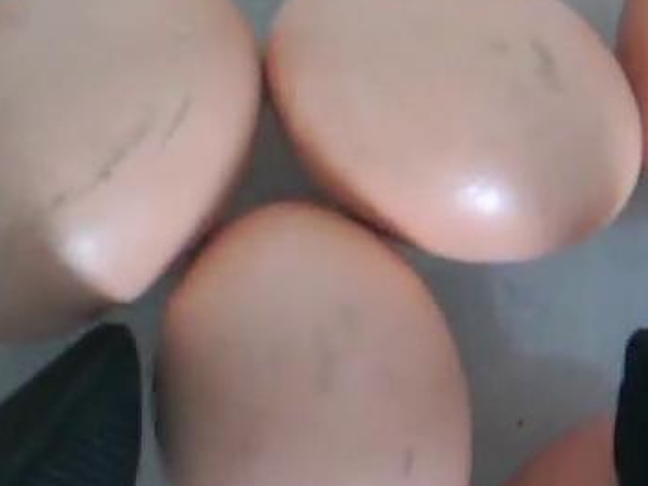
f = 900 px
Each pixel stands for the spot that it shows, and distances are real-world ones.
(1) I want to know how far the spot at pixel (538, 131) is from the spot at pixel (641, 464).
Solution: 4.3 cm
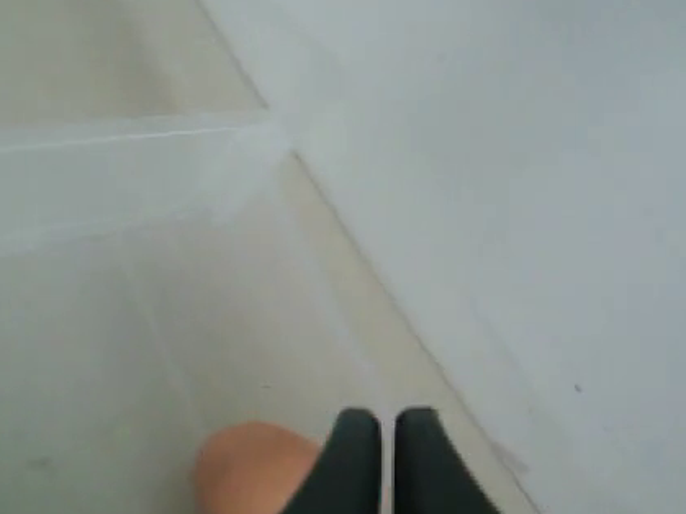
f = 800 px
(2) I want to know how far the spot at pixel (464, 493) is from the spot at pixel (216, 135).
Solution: 31.5 cm
